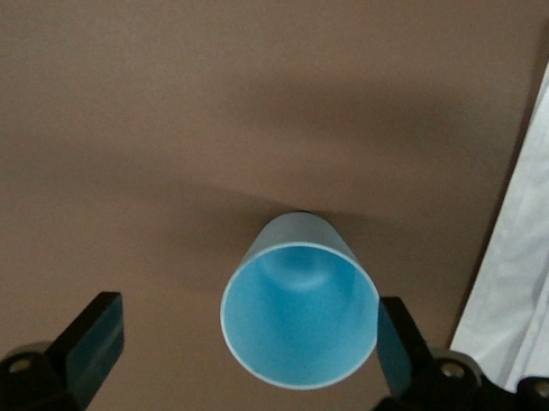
jaws right of the blue cup?
No.
Does forward motion of 0.07 m put the gripper's fingertips on the near side of the point level with the blue cup?
Yes.
